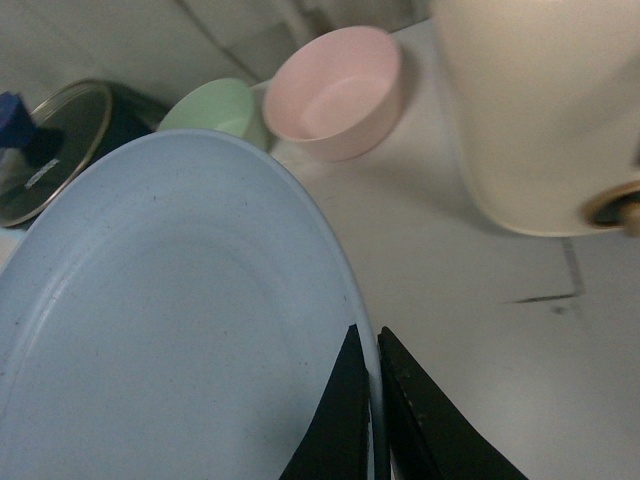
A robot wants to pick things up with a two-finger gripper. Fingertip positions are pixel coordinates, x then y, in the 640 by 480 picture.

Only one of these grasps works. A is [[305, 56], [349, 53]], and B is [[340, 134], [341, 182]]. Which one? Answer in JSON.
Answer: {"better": "B", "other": "finger_hits_object"}

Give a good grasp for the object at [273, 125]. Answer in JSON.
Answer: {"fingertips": [[366, 95], [427, 52]]}

